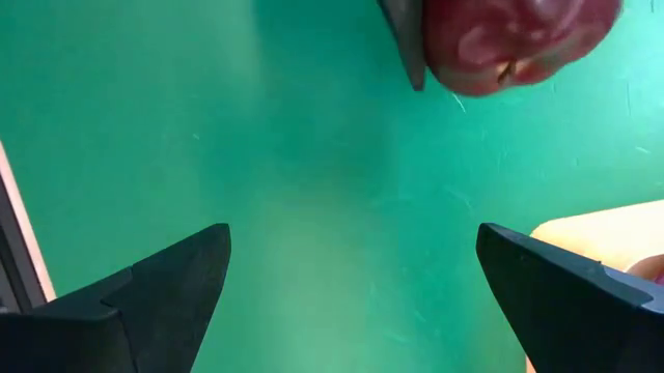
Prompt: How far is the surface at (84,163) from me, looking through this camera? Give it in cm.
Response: 17.3

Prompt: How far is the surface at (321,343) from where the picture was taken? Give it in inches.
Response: 8.2

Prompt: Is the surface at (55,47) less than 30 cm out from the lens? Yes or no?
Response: yes

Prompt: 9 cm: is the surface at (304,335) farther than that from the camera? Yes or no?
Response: yes

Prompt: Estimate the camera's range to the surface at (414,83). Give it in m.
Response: 0.150

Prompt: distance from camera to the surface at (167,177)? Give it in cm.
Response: 18.0

